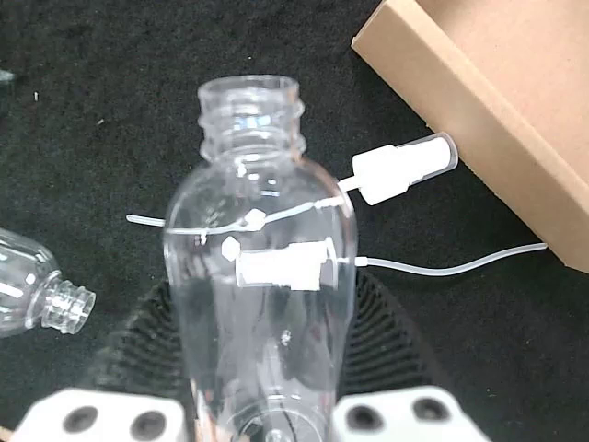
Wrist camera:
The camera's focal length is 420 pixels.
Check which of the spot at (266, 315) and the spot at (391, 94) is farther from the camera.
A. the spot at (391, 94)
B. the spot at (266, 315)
A. the spot at (391, 94)
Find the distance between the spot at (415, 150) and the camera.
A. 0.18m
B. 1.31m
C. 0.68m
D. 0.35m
A. 0.18m
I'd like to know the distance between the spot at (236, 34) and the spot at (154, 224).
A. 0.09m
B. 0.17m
A. 0.09m
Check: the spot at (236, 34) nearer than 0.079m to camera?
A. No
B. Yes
A. No
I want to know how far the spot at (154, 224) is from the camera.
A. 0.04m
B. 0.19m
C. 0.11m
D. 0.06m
B. 0.19m
